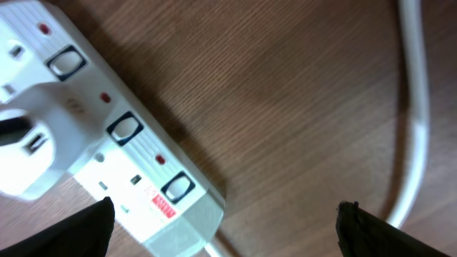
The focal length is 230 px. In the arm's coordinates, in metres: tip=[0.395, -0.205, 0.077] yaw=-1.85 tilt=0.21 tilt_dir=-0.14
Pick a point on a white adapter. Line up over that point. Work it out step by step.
White adapter: pixel (98, 138)
Going straight down, the gripper lands at: (229, 149)
Error right in the image ≈ -0.080 m
Error up in the image ≈ 0.017 m
Image right, in the arm's axes = (cos(yaw), sin(yaw)) = (cos(-1.85), sin(-1.85)) = (-0.276, -0.961)
Image up, in the arm's axes = (-sin(yaw), cos(yaw)) = (0.961, -0.276)
Move = error right × image right + error up × image up = -0.080 × (-0.276, -0.961) + 0.017 × (0.961, -0.276) = (0.038, 0.072) m
New position = tip + move = (0.395, -0.205) + (0.038, 0.072) = (0.433, -0.133) m
Length of the move = √(0.038² + 0.072²) = 0.081 m
Lined up already (within 0.02 m)? 0.081 ≥ 0.02, so no
